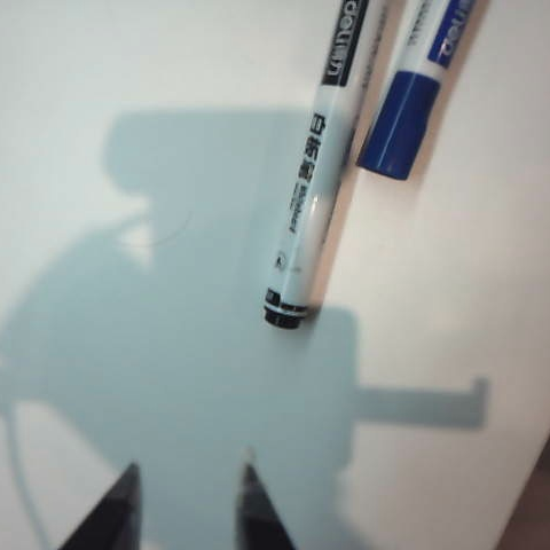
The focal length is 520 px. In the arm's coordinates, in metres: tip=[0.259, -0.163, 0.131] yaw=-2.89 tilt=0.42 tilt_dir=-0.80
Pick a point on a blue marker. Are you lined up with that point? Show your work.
Blue marker: at (395, 136)
Where the gripper would land: (275, 341)
Offset right in the picture: about 0.037 m
Offset up in the picture: about 0.073 m
Picture right, in the arm's axes = (cos(yaw), sin(yaw)) = (cos(-2.89), sin(-2.89)) = (-0.969, -0.249)
Picture up, in the arm's axes = (-sin(yaw), cos(yaw)) = (0.249, -0.969)
Move = offset right * picture right + offset up * picture up = 0.037 * (-0.969, -0.249) + 0.073 * (0.249, -0.969) = (-0.018, -0.080) m
New position = tip + move = (0.259, -0.163) + (-0.018, -0.080) = (0.241, -0.243) m
Distance to move = sqrt((-0.018)^2 + (-0.080)^2) = 0.082 m
Lined up (within 0.02 m)? 0.082 >= 0.02, so no
